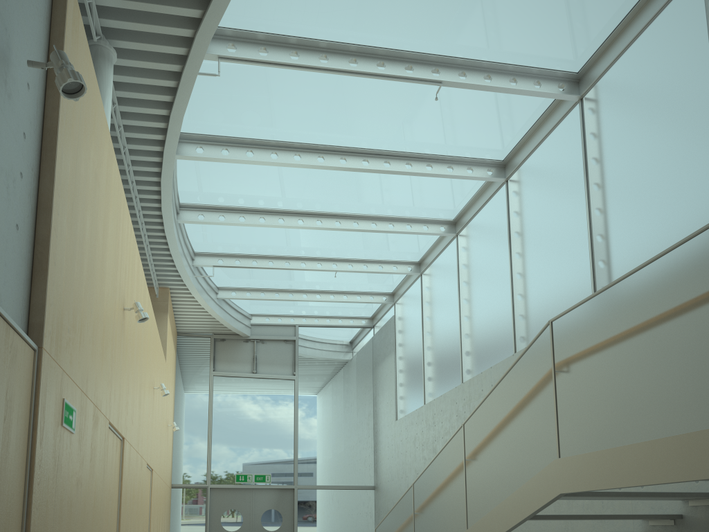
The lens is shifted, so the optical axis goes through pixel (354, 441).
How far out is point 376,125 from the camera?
7.17 meters

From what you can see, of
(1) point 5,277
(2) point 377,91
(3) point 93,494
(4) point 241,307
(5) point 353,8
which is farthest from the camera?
(4) point 241,307

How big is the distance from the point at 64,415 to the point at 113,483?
2111 mm

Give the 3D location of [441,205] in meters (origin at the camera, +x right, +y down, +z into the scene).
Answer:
(1.37, -3.74, 9.29)

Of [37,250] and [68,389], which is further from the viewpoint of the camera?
[68,389]

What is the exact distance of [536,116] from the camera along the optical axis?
723 centimetres

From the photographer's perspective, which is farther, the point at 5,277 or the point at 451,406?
the point at 451,406

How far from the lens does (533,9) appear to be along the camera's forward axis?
560cm

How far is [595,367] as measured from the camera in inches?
148

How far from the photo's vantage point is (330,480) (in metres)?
14.0

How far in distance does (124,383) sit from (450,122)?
16.6 ft

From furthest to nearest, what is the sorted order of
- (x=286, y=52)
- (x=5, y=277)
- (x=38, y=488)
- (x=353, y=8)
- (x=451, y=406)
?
1. (x=451, y=406)
2. (x=286, y=52)
3. (x=353, y=8)
4. (x=38, y=488)
5. (x=5, y=277)

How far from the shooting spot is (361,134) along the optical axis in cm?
734

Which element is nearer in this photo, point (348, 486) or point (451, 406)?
point (451, 406)

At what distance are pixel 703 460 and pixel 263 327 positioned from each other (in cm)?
1223

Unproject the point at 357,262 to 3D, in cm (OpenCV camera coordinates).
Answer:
(6, -342, 1123)

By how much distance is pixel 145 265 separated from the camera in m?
9.74

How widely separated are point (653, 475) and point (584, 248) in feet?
13.5

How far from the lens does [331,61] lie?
5.90 metres

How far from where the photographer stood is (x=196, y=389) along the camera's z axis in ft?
44.4

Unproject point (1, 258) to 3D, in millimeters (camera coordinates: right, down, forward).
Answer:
(-1455, -755, 2421)

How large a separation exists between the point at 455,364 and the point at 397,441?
314 centimetres

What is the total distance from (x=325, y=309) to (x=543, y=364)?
10.2 m
